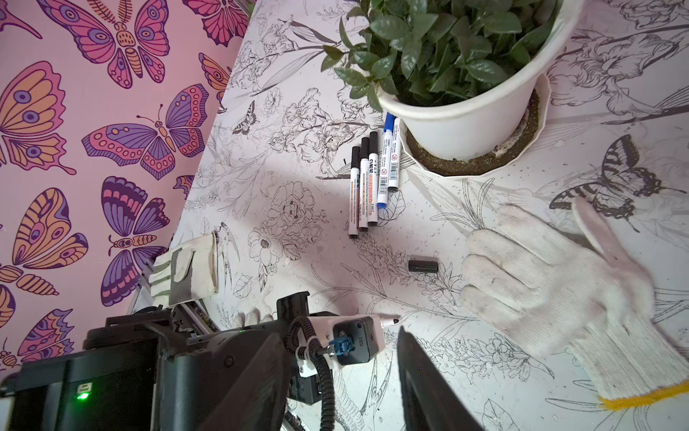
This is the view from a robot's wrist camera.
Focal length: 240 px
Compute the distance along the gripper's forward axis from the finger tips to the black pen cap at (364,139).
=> 32.2 cm.
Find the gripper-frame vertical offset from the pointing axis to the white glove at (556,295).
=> Down: 7.9 cm.
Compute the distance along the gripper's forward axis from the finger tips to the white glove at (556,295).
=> 10.3 cm.
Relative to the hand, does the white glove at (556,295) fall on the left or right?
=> Right.
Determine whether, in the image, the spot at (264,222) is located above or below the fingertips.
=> Above.
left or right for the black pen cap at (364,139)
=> Right.
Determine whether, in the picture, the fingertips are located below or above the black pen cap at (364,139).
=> Below.
